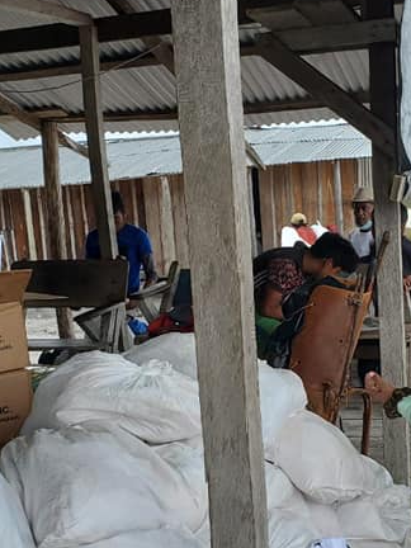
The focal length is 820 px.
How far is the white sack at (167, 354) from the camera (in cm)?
305.3
